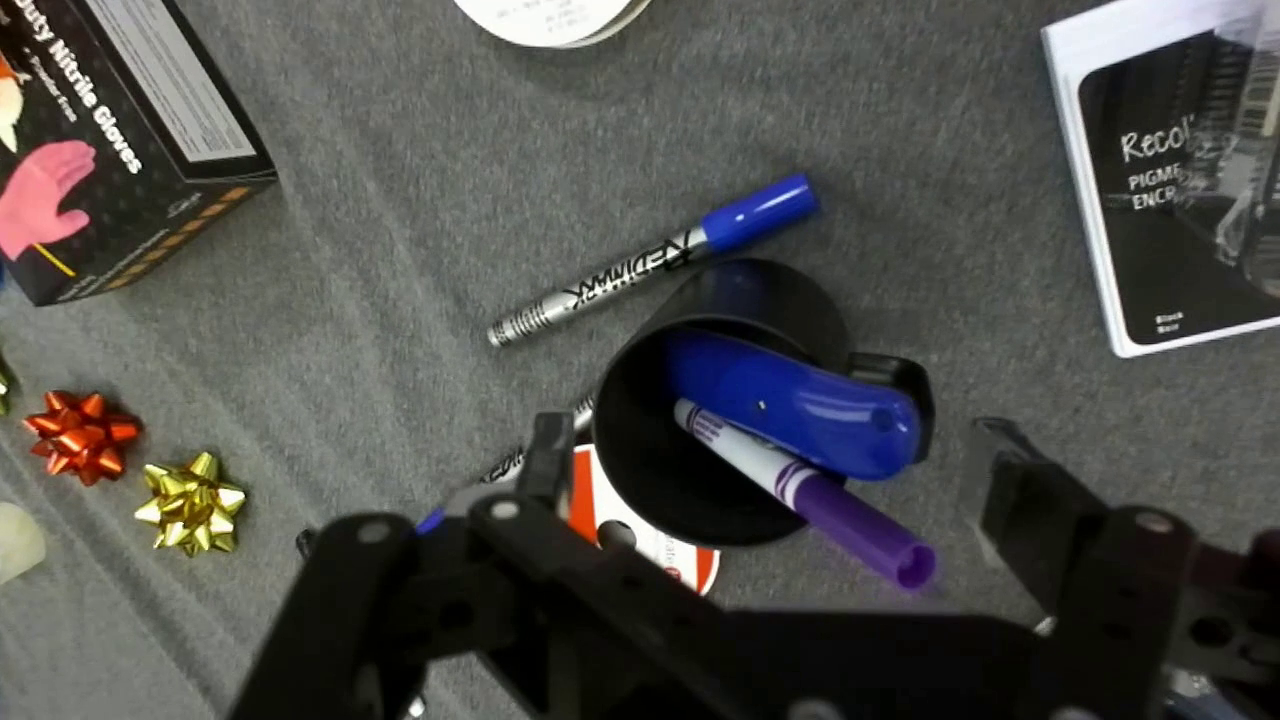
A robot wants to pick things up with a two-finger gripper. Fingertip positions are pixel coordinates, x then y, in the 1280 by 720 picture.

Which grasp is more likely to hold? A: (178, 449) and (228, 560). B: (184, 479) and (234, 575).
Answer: A

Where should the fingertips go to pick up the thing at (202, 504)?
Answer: [[153, 440], [239, 555]]

